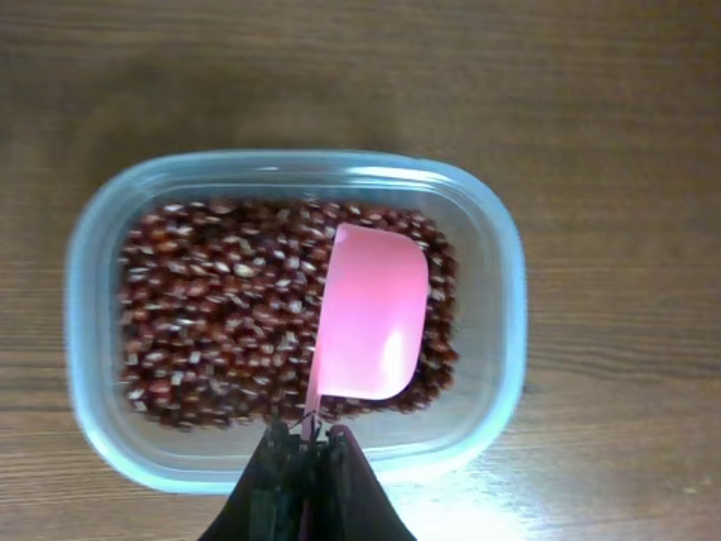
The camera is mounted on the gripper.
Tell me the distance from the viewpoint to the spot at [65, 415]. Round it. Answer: 9 inches
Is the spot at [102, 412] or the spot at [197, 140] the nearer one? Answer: the spot at [102, 412]
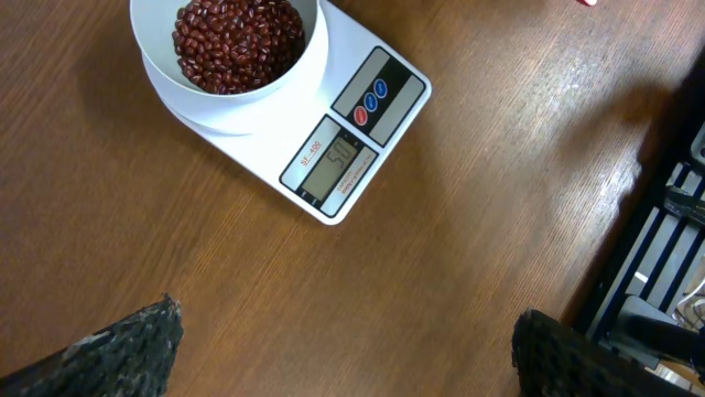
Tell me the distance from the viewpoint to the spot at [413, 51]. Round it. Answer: 13 inches
